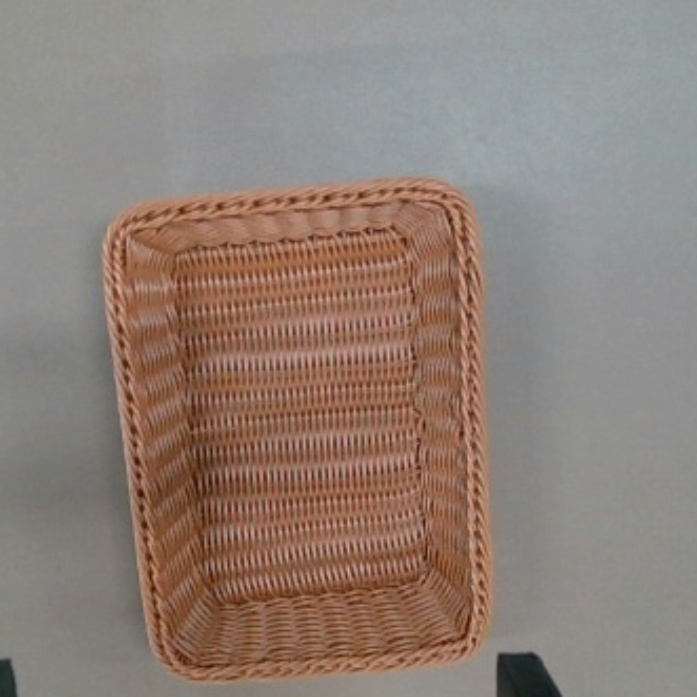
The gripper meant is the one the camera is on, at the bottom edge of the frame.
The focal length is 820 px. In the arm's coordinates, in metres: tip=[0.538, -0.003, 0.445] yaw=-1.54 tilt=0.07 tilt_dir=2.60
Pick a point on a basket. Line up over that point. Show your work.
Basket: at (295, 329)
Going straight down, the gripper lands at: (314, 350)
Gap right in the picture ≈ -0.014 m
Gap up in the picture ≈ 0.015 m
Picture right, in the arm's axes = (cos(yaw), sin(yaw)) = (cos(-1.54), sin(-1.54)) = (0.031, -1.000)
Picture up, in the arm's axes = (-sin(yaw), cos(yaw)) = (1.000, 0.031)
Move = gap right * picture right + gap up * picture up = -0.014 * (0.031, -1.000) + 0.015 * (1.000, 0.031) = (0.015, 0.014) m
Target = tip + move = (0.538, -0.003) + (0.015, 0.014) = (0.553, 0.011) m
Distance to move = sqrt(0.015^2 + 0.014^2) = 0.021 m
Already lined up (within 0.02 m)? 0.021 >= 0.02, so no
